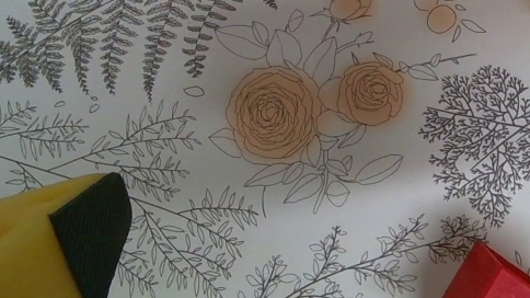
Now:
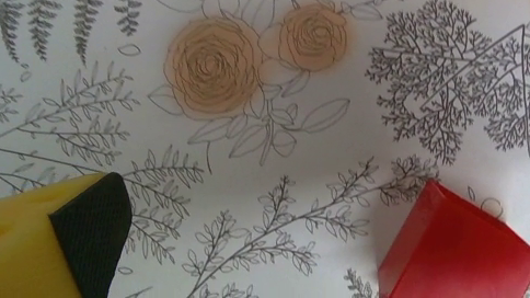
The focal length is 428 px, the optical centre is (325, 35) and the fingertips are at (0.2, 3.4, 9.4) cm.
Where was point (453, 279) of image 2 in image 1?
out of view
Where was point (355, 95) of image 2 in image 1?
[408, 152]
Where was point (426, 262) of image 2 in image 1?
out of view
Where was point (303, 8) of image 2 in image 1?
[363, 64]
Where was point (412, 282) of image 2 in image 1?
out of view
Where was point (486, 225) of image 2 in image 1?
out of view
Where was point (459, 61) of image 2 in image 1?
[510, 127]
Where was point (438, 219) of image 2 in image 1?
[484, 281]
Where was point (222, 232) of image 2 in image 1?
[273, 277]
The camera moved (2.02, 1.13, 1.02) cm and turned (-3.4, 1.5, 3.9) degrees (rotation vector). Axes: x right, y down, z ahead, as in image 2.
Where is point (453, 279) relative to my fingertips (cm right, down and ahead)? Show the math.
Match in image 1: out of view, so can't triangulate
Estimated depth ≈ 12.6 cm
Right of the camera = (x - centre x) * depth / focal length = (453 - 325) * 12.6 / 428 = 3.8 cm
Down from the camera = (y - centre y) * depth / focal length = (279 - 35) * 12.6 / 428 = 7.2 cm
Offset = (right, down, depth) - fingertips = (3.8, 7.2, 12.6) - (0.2, 3.4, 9.4) = (3.6, 3.8, 3.2) cm
Between the fingers? no
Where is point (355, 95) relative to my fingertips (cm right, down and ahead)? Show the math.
Match in image 1: (408, 152)
Lens distortion: small
Corrected for the turn = (408, 152) rotated by (3.4, -1.5, -3.9) degrees = (402, 119)
Parallax in x = 402 - 355 = 47 px
Pixels from centre = 402 - 325 = 77 px
Depth = (focal length * move right - pixels from centre * move ahead) / parallax = (428 * 2.02 - 77 * 1.02) / 47 = (864.56 - 78.54) / 47 = 786.02 / 47 = 16.7 cm
Right of the camera = (x - centre x) * depth / focal length = (355 - 325) * 16.7 / 428 = 1.2 cm
Down from the camera = (y - centre y) * depth / focal length = (95 - 35) * 16.7 / 428 = 2.3 cm
Offset = (right, down, depth) - fingertips = (1.2, 2.3, 16.7) - (0.2, 3.4, 9.4) = (1.0, -1.1, 7.3) cm
Between the fingers? no
